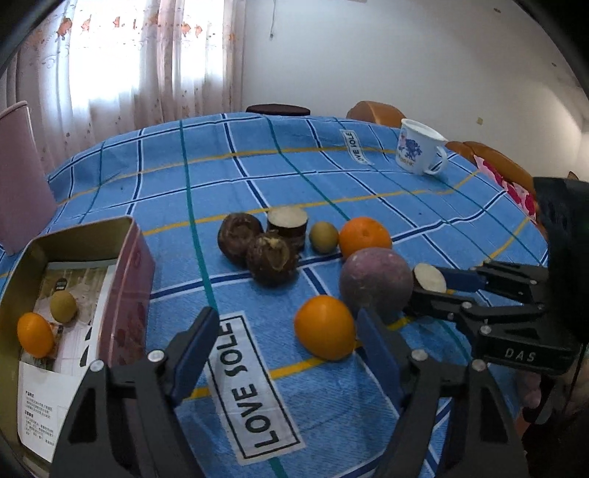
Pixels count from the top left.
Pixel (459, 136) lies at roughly 185.6cm from the camera.
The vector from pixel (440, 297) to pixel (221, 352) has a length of 14.7cm.
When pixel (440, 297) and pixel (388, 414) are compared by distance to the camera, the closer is pixel (388, 414).
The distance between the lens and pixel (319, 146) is 37.5cm.
